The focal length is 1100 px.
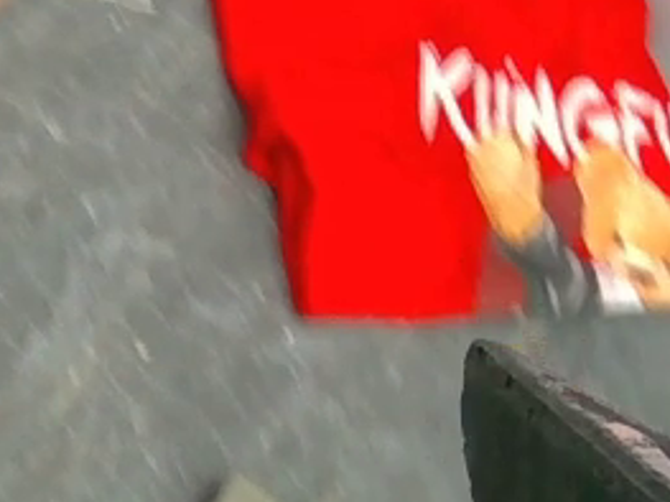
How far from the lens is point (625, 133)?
2.395ft

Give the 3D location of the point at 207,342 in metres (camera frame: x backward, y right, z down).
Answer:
(-0.497, -0.059, 0.041)

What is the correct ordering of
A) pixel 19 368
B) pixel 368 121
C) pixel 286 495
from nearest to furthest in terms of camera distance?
pixel 19 368 → pixel 286 495 → pixel 368 121

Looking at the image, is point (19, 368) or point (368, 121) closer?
point (19, 368)

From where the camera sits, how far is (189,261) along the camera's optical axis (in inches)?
20.00

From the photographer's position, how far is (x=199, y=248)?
0.514m

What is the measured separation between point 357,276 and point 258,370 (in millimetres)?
75

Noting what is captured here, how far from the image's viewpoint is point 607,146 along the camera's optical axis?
715 millimetres

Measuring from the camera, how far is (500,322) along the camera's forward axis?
61.5 cm

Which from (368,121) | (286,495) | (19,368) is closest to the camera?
(19,368)

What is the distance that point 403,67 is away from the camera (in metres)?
0.635

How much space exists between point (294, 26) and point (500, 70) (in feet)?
0.486

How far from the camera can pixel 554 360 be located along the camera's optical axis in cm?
62.7

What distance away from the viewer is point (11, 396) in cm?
43.0

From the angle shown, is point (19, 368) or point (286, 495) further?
point (286, 495)

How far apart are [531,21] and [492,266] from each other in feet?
0.604

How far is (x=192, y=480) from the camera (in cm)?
46.5

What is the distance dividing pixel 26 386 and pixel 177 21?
0.719 feet

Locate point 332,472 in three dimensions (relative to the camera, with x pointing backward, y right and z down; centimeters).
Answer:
(-51.1, -0.3, 10.1)

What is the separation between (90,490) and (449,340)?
223 mm

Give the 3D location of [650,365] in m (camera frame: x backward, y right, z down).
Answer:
(-0.675, 0.177, 0.066)

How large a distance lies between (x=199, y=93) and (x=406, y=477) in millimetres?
212
